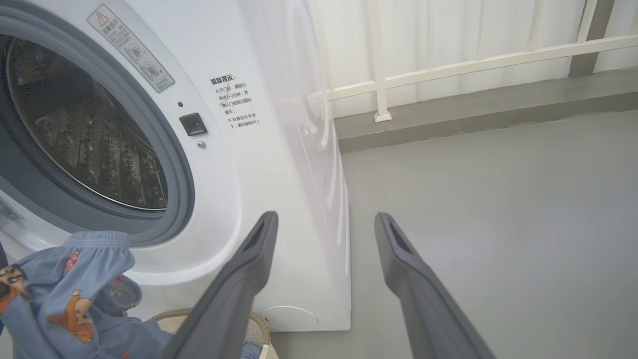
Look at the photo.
Question: What is the distance between the camera and pixel (228, 268)?
Answer: Around 3.1 in.

Question: Please tell me the depth of pixel (80, 320) as seen from the camera.
Answer: The camera is 7.9 in from pixel (80, 320).

Question: Pixel (273, 152) is how far from the camera?
Answer: I'd say 9.6 in.

Question: Is pixel (496, 163) in excess of 15 in from the lens?
Answer: Yes

Question: I'm trying to tell which is farther from the camera, pixel (582, 46) or pixel (269, 165).
Answer: Pixel (582, 46) is the farther one.

Question: Please tell me the depth of pixel (152, 137) as seen from the camera.
Answer: Roughly 10.3 in from the viewpoint.

